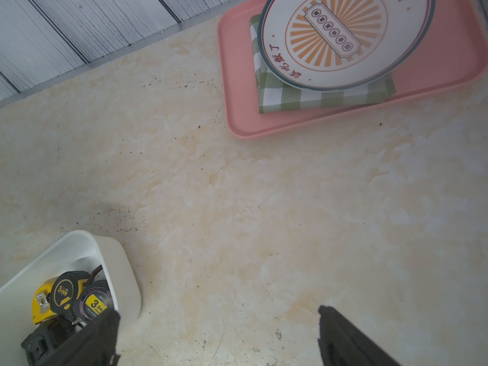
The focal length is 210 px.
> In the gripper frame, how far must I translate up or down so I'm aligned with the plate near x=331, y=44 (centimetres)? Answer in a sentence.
That's 13.0 centimeters up, gripper frame.
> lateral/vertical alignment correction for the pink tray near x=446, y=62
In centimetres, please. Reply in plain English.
Needs 26.4 centimeters right and 11.0 centimeters up to point at the pink tray near x=446, y=62.
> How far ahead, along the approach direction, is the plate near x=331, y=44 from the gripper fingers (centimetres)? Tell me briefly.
24.7 centimeters ahead.
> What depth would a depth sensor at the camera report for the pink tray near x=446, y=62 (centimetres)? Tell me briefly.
About 24.2 centimeters.
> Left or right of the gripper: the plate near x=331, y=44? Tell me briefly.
The plate near x=331, y=44? right.
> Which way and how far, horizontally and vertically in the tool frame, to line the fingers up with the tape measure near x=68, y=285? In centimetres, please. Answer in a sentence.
In the gripper's frame, pointing the fingers straight at the tape measure near x=68, y=285 calls for a shift of 23.7 centimeters left and 17.1 centimeters down.
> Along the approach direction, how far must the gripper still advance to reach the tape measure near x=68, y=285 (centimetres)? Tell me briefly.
16.1 centimeters in the pointing direction.
